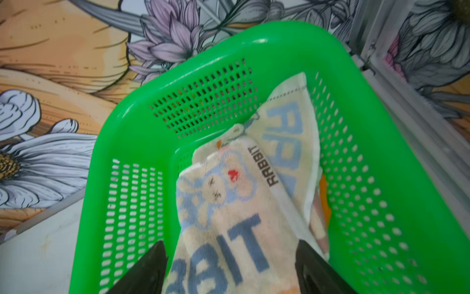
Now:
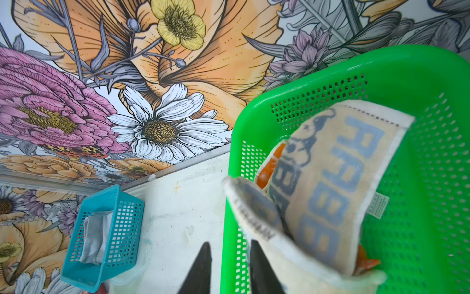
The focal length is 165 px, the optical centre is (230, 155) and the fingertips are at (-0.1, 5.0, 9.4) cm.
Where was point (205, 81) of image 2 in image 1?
[18, 69]
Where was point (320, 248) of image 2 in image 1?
out of view
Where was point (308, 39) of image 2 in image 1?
[170, 10]
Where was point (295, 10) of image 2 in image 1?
out of view
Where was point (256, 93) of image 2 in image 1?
[129, 91]
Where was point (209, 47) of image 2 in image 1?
out of view
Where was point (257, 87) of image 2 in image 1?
[126, 82]
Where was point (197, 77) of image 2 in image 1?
out of view
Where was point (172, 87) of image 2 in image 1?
out of view
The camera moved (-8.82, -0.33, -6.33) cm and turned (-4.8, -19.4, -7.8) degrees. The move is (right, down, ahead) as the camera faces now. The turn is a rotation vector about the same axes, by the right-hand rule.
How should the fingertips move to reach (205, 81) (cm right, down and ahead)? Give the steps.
Same point in image 1: (18, 69)
Lens distortion: small
With the camera's turn undone = (18, 69) rotated by (4.8, 19.4, 7.8) degrees = (128, 58)
Shift in x = 128 - 205 = -77 px
Pixels from centre = 128 - 230 = -102 px
Depth = (focal length * move right - pixels from centre * move ahead) / shift = (165 * (-8.82) - (-102) * (-6.33)) / (-77) = (-1455.3 - 645.66) / (-77) = -2100.96 / (-77) = 27.3 cm
Right of the camera: about -4.2 cm
Down from the camera: about -11.5 cm
Offset = (right, down, depth) - fingertips = (-4.2, -11.5, 27.3) - (-0.1, 5.0, 9.4) = (-4.1, -16.5, 17.9) cm
Between the fingers? no
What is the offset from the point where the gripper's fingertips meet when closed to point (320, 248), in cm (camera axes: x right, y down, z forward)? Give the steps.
Same point in image 1: out of view, so can't triangulate
Depth: about 16.0 cm
Right of the camera: about 8.7 cm
Down from the camera: about 8.4 cm
Offset = (right, down, depth) - fingertips = (8.7, 8.4, 16.0) - (-0.1, 5.0, 9.4) = (8.8, 3.4, 6.6) cm
Between the fingers? no
